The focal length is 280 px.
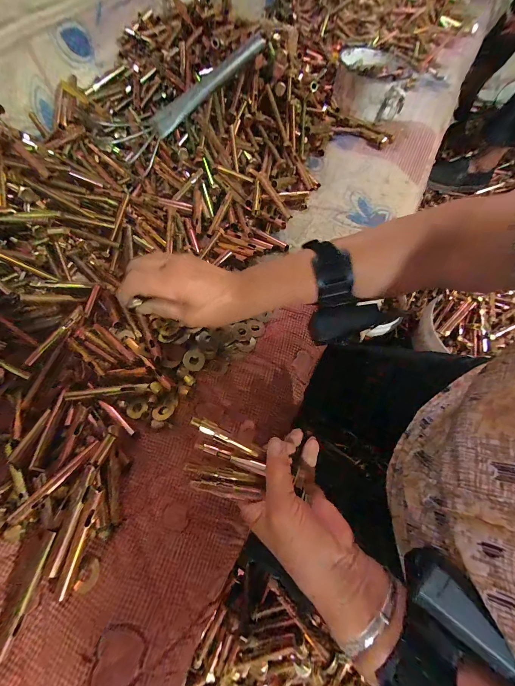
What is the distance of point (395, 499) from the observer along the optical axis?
33.3 centimetres

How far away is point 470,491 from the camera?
0.22 meters

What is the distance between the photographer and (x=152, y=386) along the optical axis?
308 millimetres

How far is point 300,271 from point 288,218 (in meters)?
0.20

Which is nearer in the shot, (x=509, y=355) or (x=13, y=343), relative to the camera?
(x=509, y=355)

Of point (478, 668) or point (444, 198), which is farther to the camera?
point (444, 198)

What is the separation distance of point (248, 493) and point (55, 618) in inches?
6.85

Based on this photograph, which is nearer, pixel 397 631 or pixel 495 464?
pixel 397 631

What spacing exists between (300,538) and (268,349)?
19.2cm

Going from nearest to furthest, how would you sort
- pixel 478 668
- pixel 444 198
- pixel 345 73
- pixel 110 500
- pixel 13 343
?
1. pixel 478 668
2. pixel 110 500
3. pixel 13 343
4. pixel 345 73
5. pixel 444 198

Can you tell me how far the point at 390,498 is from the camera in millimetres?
343

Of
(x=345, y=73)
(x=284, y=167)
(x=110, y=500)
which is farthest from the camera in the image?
(x=345, y=73)

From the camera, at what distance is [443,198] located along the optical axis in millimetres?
1152

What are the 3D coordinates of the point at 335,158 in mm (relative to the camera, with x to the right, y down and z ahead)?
(145, -344, 532)

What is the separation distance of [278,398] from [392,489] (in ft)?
0.60

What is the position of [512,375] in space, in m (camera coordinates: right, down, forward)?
(0.197, 0.025, 0.220)

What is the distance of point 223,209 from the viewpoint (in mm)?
440

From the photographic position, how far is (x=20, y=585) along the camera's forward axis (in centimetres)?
23.8

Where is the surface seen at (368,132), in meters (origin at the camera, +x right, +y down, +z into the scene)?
(0.226, -0.429, 0.578)

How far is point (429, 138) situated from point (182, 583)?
88.0 cm

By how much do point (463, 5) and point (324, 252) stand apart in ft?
4.97

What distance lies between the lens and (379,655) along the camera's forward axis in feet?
0.61

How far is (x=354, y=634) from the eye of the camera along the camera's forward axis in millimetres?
191
